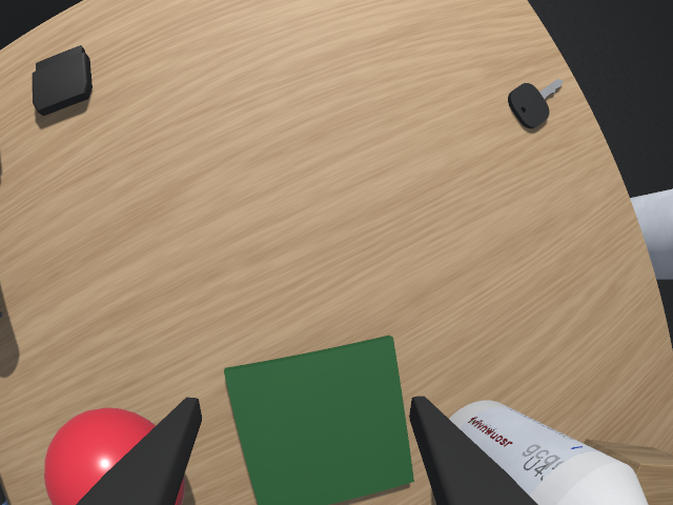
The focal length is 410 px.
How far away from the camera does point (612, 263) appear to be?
0.793 feet

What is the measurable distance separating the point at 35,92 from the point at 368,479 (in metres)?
0.277

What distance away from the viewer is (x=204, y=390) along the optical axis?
0.191 meters

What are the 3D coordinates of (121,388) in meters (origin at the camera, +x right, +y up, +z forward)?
(-0.109, -0.070, 0.183)

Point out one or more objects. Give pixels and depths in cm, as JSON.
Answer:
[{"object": "ball", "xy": [92, 451], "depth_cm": 12.8}, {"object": "tile", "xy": [323, 424], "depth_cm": 19.4}, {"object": "block", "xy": [654, 471], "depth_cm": 18.2}, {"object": "key", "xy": [531, 103], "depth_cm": 23.1}, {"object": "bottle", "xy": [548, 459], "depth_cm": 13.8}, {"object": "plug", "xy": [61, 81], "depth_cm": 17.5}]

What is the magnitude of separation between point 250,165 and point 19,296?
145 mm

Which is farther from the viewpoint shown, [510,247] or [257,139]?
[510,247]

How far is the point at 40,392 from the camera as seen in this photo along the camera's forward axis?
0.571 feet

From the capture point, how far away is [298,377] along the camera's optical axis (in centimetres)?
19.3

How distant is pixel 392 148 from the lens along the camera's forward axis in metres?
0.215

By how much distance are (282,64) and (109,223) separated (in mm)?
124

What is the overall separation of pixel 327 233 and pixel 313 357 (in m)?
0.062

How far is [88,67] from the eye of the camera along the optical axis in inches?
7.17

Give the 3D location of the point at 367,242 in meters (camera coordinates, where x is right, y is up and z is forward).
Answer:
(0.016, 0.005, 0.210)

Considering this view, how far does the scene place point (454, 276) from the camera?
0.716 ft

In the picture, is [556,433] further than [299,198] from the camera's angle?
No

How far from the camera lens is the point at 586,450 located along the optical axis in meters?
0.135
